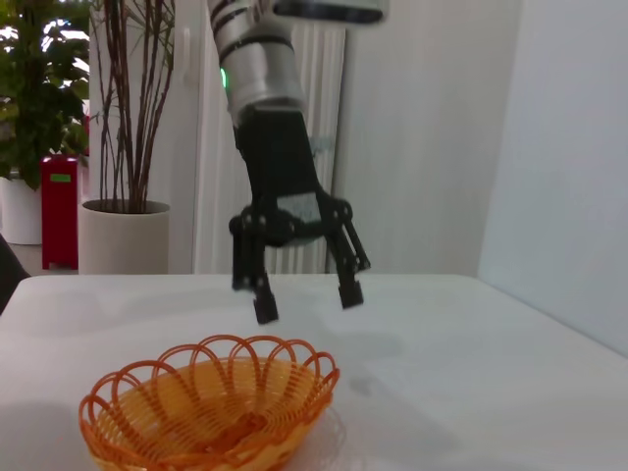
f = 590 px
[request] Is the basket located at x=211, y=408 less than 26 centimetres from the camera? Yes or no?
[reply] no
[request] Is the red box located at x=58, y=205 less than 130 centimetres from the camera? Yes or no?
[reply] no
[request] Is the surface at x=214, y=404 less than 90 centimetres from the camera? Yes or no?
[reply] yes
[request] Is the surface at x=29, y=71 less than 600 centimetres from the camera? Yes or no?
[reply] yes
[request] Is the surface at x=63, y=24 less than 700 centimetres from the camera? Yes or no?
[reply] yes
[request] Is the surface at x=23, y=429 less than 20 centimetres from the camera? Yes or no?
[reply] no
